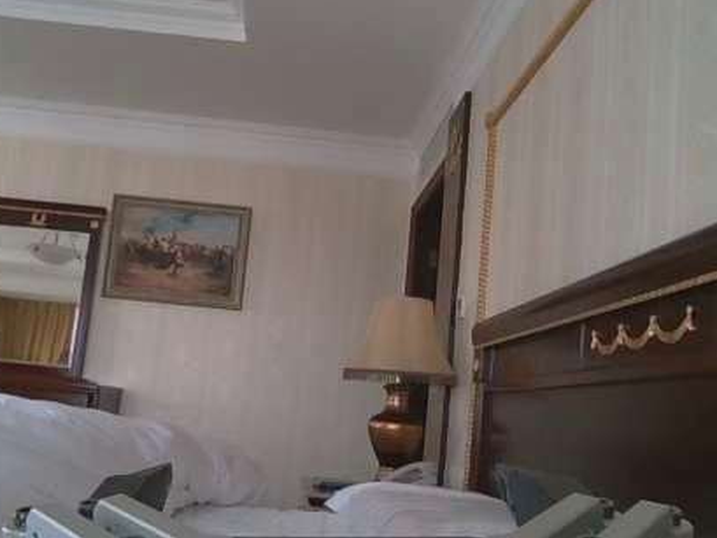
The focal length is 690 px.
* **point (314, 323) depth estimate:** 3.91 m
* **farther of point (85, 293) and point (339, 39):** Point (85, 293)
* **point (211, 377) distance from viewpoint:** 3.78 m
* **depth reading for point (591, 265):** 1.59 m
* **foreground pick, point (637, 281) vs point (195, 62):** Point (637, 281)
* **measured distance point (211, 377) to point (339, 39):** 1.90 m
